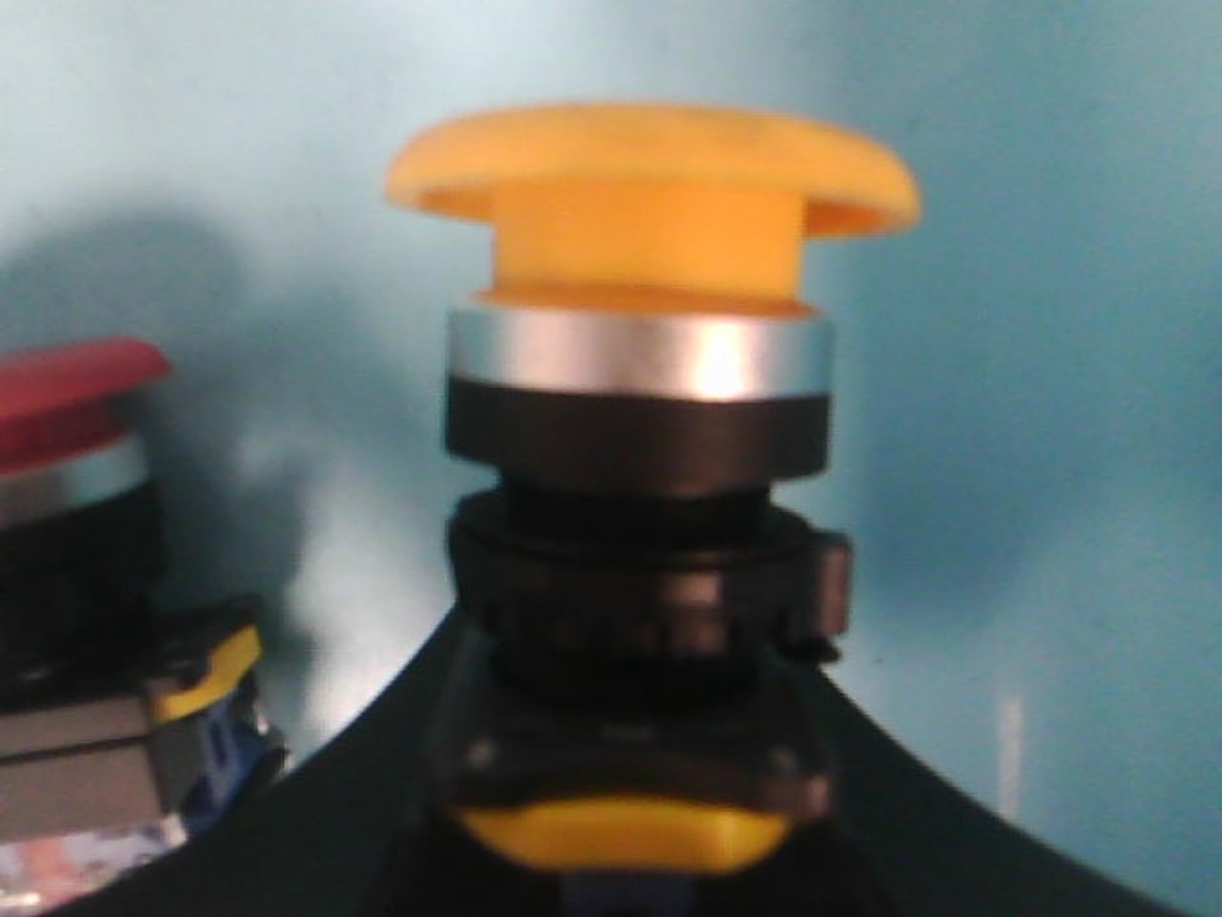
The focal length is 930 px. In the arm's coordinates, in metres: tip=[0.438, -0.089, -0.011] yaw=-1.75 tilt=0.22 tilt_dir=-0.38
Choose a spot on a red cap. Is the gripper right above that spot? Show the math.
Red cap: at (58, 390)
Where the gripper would land: (623, 692)
Offset right in the picture ≈ -0.071 m
Offset up in the picture ≈ 0.039 m
Picture right, in the arm's axes = (cos(yaw), sin(yaw)) = (cos(-1.75), sin(-1.75)) = (-0.178, -0.984)
Picture up, in the arm's axes = (-sin(yaw), cos(yaw)) = (0.984, -0.178)
Move = offset right × picture right + offset up × picture up = -0.071 × (-0.178, -0.984) + 0.039 × (0.984, -0.178) = (0.051, 0.063) m
New position = tip + move = (0.438, -0.089) + (0.051, 0.063) = (0.489, -0.026) m
Distance to move = √(0.051² + 0.063²) = 0.081 m
Lined up (within 0.02 m)? 0.081 ≥ 0.02, so no
